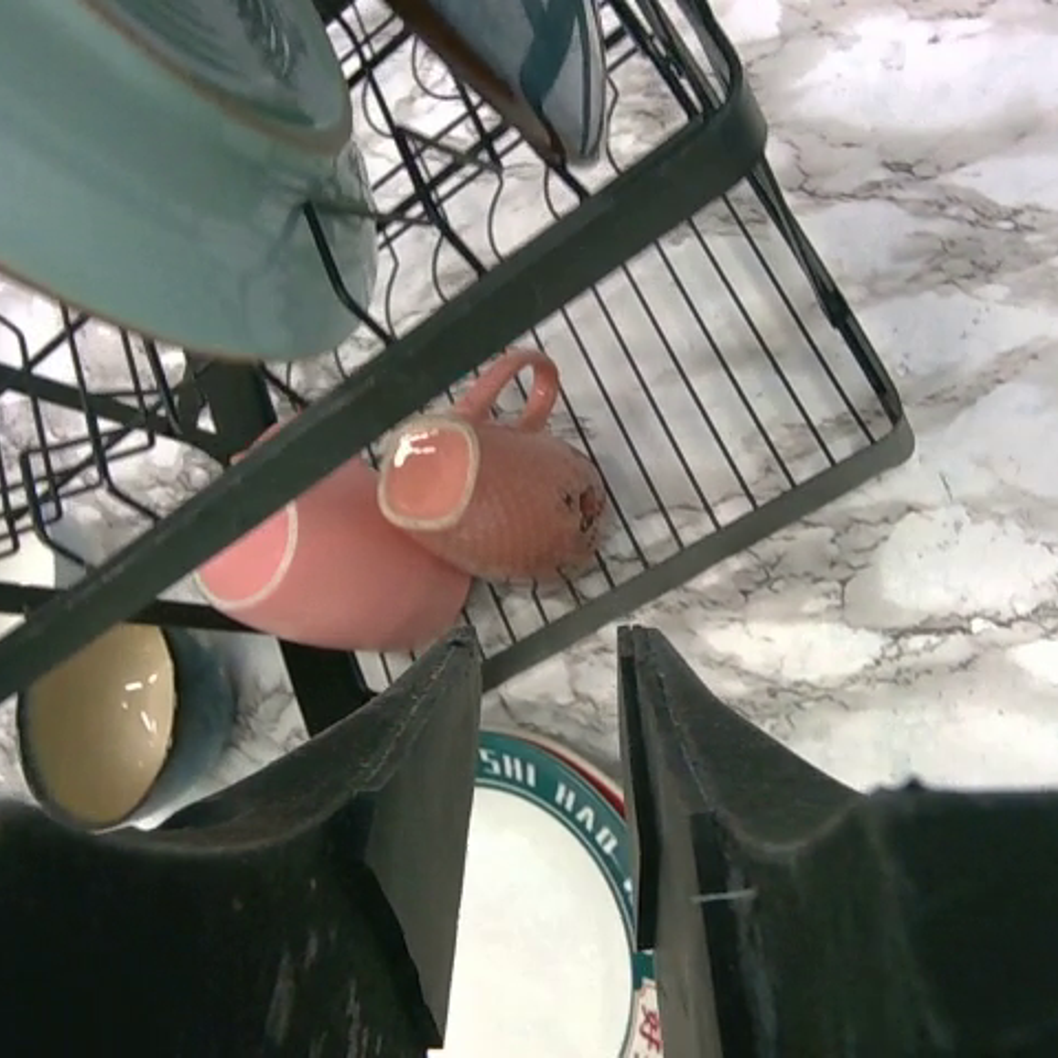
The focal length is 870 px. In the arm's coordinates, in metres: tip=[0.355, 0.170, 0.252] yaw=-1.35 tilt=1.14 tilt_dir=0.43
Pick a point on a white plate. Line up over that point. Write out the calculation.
White plate: pixel (552, 981)
Spot straight below the gripper: (817, 693)
Error right in the image ≈ -0.117 m
Error up in the image ≈ -0.119 m
Image right, in the arm's axes = (cos(yaw), sin(yaw)) = (cos(-1.35), sin(-1.35)) = (0.219, -0.976)
Image up, in the arm's axes = (-sin(yaw), cos(yaw)) = (0.976, 0.219)
Move = error right × image right + error up × image up = -0.117 × (0.219, -0.976) + (-0.119) × (0.976, 0.219) = (-0.142, 0.088) m
Target = tip + move = (0.355, 0.170) + (-0.142, 0.088) = (0.213, 0.258) m
Length of the move = √((-0.142)² + 0.088²) = 0.167 m
Lined up to begin with (within 0.02 m)? 0.167 ≥ 0.02, so no
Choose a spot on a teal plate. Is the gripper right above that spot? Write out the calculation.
Teal plate: pixel (126, 155)
Spot straight below the gripper: (817, 693)
Error right in the image ≈ -0.036 m
Error up in the image ≈ 0.068 m
Image right, in the arm's axes = (cos(yaw), sin(yaw)) = (cos(-1.35), sin(-1.35)) = (0.219, -0.976)
Image up, in the arm's axes = (-sin(yaw), cos(yaw)) = (0.976, 0.219)
Move = error right × image right + error up × image up = -0.036 × (0.219, -0.976) + 0.068 × (0.976, 0.219) = (0.058, 0.050) m
Target = tip + move = (0.355, 0.170) + (0.058, 0.050) = (0.413, 0.220) m
Length of the move = √(0.058² + 0.050²) = 0.077 m
Lined up (within 0.02 m)? 0.077 ≥ 0.02, so no
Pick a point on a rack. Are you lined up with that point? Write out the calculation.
Rack: pixel (728, 391)
Spot straight below the gripper: (817, 693)
Error right in the image ≈ -0.029 m
Error up in the image ≈ 0.136 m
Image right, in the arm's axes = (cos(yaw), sin(yaw)) = (cos(-1.35), sin(-1.35)) = (0.219, -0.976)
Image up, in the arm's axes = (-sin(yaw), cos(yaw)) = (0.976, 0.219)
Move = error right × image right + error up × image up = -0.029 × (0.219, -0.976) + 0.136 × (0.976, 0.219) = (0.126, 0.058) m
Target = tip + move = (0.355, 0.170) + (0.126, 0.058) = (0.481, 0.228) m
Length of the move = √(0.126² + 0.058²) = 0.139 m
Lined up (within 0.02 m)? 0.139 ≥ 0.02, so no
